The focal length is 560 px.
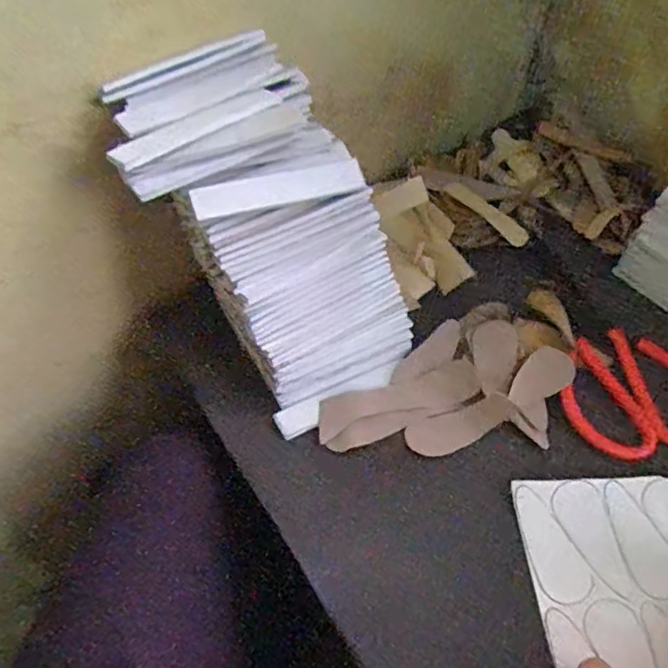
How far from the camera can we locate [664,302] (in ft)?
1.404

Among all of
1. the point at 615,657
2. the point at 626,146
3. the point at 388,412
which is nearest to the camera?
the point at 615,657

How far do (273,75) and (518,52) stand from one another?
290mm

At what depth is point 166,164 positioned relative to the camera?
314 millimetres

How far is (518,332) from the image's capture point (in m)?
0.428

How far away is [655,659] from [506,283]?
0.271 meters

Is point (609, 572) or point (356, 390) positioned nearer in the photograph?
point (609, 572)

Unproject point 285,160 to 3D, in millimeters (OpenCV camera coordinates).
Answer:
(-30, -107, 350)

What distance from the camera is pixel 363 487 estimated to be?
1.229 ft

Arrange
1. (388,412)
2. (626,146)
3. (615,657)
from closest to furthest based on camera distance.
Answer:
(615,657) → (388,412) → (626,146)

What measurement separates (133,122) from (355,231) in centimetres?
14.8

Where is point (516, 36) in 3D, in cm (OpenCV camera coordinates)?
(17.0, -27.7, 52.9)

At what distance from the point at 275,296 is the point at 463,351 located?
0.488ft

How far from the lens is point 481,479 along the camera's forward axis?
0.373 m

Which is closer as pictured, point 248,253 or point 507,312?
point 248,253

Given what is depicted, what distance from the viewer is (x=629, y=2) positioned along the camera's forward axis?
49.7 centimetres

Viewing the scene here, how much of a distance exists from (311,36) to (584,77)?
25.6 cm

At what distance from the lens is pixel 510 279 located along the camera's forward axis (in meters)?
0.463

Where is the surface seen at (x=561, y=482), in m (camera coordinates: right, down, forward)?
(0.147, 0.096, 0.363)

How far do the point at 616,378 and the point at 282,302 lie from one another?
0.814 ft

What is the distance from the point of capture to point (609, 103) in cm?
51.5

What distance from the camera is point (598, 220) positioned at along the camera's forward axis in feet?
1.564
